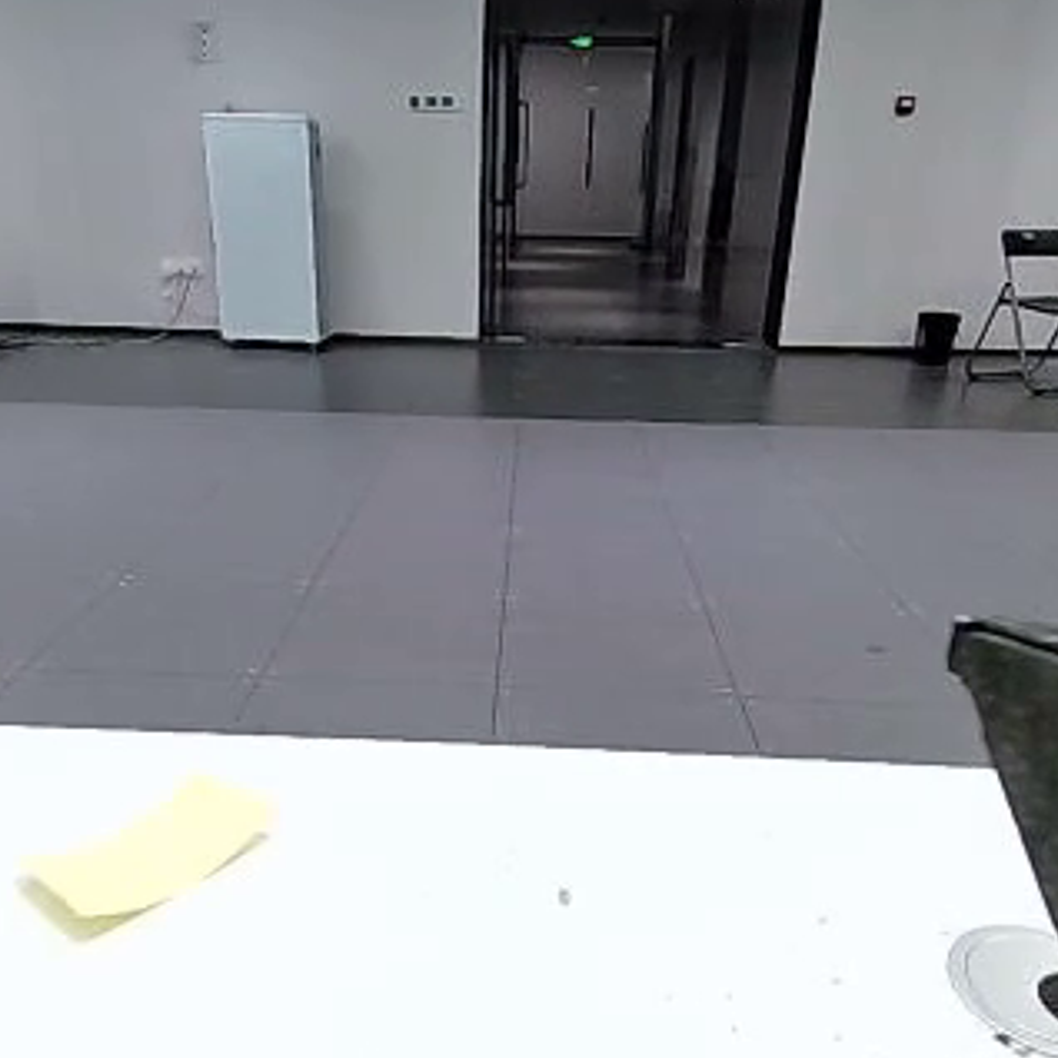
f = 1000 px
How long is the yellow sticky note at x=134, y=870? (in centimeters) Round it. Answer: Roughly 8 cm.
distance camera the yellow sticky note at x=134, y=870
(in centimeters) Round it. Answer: Roughly 39 cm.
